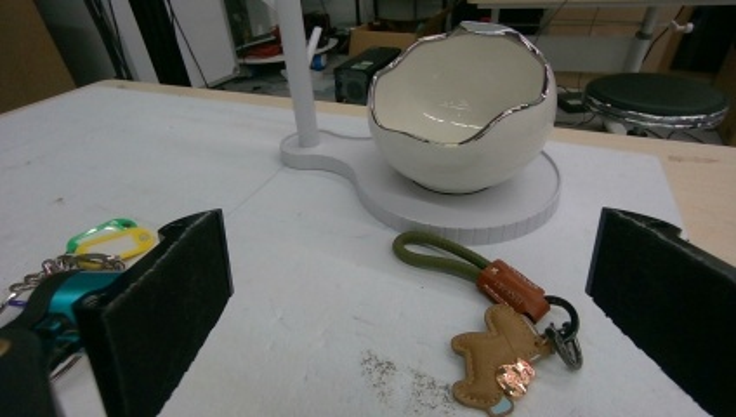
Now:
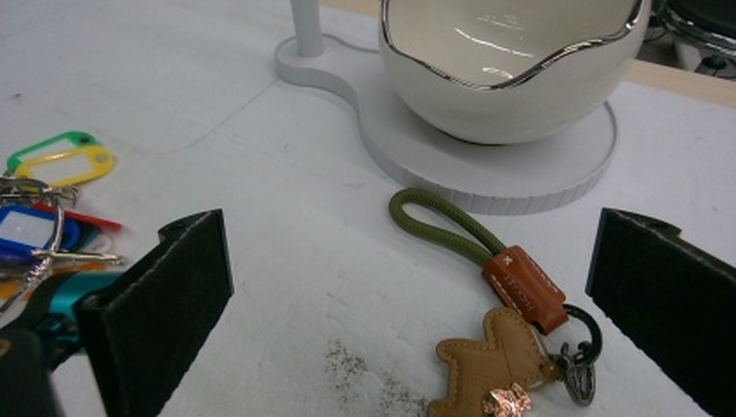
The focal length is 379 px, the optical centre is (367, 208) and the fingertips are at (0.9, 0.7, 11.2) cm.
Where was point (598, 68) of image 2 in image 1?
[530, 125]
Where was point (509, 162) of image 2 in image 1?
[482, 203]
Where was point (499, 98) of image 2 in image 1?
[465, 151]
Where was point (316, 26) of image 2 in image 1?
[314, 123]
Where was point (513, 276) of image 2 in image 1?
[500, 281]
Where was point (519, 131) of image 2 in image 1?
[485, 177]
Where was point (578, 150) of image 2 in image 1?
[533, 190]
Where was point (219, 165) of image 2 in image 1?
[245, 234]
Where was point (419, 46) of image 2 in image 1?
[400, 125]
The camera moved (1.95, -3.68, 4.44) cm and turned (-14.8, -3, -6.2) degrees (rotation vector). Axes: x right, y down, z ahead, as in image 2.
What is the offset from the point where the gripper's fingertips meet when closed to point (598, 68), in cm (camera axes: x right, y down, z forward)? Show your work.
Same point in image 1: (530, 125)
Lens distortion: small
Without the rotation = (530, 125) rotated by (14.8, 3, 6.2) degrees = (585, 32)
Parallax in y = 32 - 68 = -36 px
Pixels from centre = 32 - 208 = -176 px
Depth = (focal length * move down - pixels from centre * move ahead) / parallax = (379 * (-3.68) - (-176) * 4.44) / (-36) = (-1394.72 - (-781.44)) / (-36) = -613.28 / (-36) = 17.0 cm
Right of the camera = (x - centre x) * depth / focal length = (598 - 367) * 17.0 / 379 = 10.4 cm
Down from the camera = (y - centre y) * depth / focal length = (68 - 208) * 17.0 / 379 = -6.3 cm
Offset = (right, down, depth) - fingertips = (10.4, -6.3, 17.0) - (0.9, 0.7, 11.2) = (9.5, -7.0, 5.8) cm
Between the fingers? no
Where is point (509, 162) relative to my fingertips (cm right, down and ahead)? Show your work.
Same point in image 1: (482, 203)
Lens distortion: small
Without the rotation = (482, 203) rotated by (14.8, 3, 6.2) degrees = (514, 116)
Parallax in y = 116 - 162 = -46 px
Pixels from centre = 116 - 208 = -92 px
Depth = (focal length * move down - pixels from centre * move ahead) / parallax = (379 * (-3.68) - (-92) * 4.44) / (-46) = (-1394.72 - (-408.48)) / (-46) = -986.24 / (-46) = 21.4 cm
Right of the camera = (x - centre x) * depth / focal length = (509 - 367) * 21.4 / 379 = 8.0 cm
Down from the camera = (y - centre y) * depth / focal length = (162 - 208) * 21.4 / 379 = -2.6 cm
Offset = (right, down, depth) - fingertips = (8.0, -2.6, 21.4) - (0.9, 0.7, 11.2) = (7.1, -3.3, 10.2) cm
Between the fingers? no
